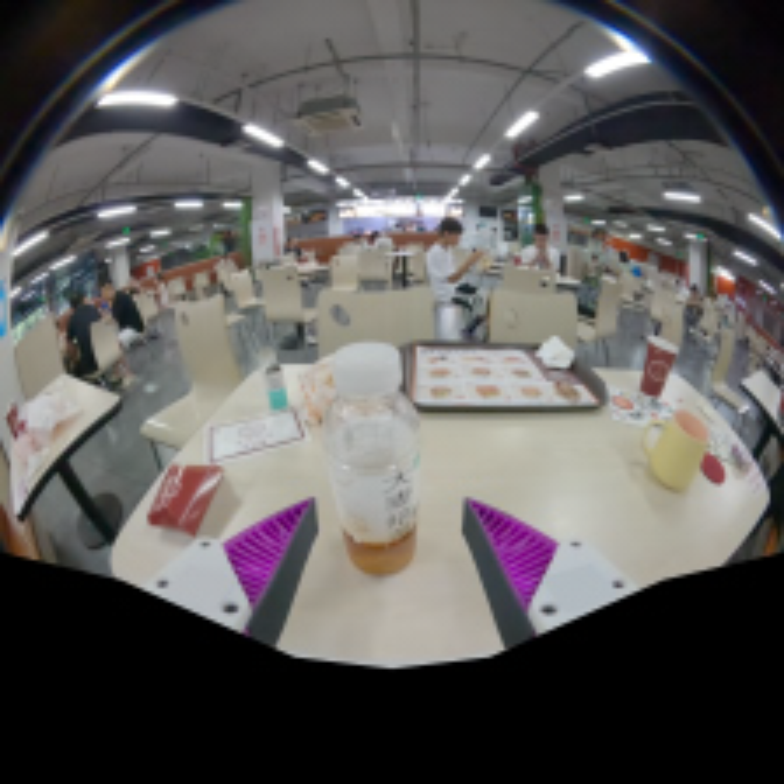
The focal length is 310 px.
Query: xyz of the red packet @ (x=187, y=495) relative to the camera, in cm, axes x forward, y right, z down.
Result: (28.7, -24.4, 12.4)
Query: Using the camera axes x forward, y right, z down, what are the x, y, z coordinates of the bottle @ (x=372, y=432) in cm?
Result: (17.9, -1.2, 2.4)
